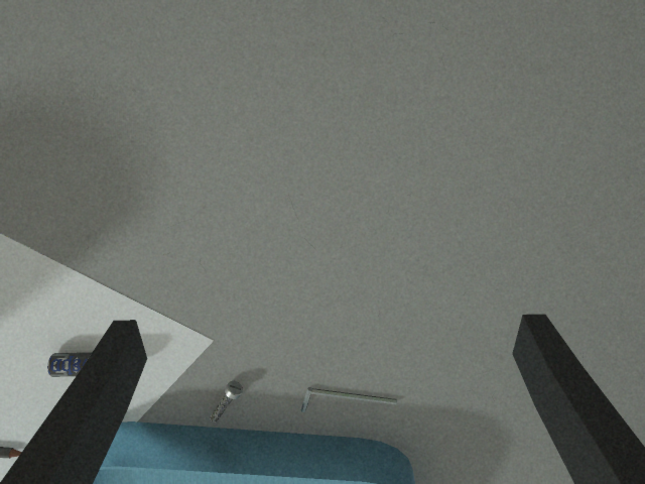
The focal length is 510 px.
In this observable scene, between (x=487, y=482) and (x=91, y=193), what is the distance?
368 mm

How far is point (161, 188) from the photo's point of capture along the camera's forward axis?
25.2 centimetres

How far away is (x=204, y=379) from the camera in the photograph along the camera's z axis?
334mm

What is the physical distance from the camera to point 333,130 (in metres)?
0.236

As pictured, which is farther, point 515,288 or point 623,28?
point 515,288

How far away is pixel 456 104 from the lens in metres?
0.230

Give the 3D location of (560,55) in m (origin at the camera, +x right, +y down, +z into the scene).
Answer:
(0.103, -0.080, 0.219)

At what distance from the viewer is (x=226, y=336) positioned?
311 mm

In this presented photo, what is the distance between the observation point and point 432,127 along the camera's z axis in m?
0.236

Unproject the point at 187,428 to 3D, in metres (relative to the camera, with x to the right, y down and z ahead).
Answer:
(-0.095, 0.132, 0.359)

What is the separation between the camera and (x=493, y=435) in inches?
14.76

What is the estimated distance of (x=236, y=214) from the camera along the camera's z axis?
10.29 inches

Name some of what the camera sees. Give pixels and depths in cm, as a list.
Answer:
- bolt (231,393): 32.5 cm
- hex key (344,395): 34.1 cm

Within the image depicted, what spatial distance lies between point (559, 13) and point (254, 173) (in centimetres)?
15.0

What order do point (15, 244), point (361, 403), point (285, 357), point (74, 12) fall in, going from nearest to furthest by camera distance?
point (74, 12) → point (15, 244) → point (285, 357) → point (361, 403)

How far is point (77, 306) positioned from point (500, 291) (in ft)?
0.807

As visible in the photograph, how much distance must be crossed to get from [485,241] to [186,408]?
228 mm

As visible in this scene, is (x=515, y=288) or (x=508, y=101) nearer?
(x=508, y=101)
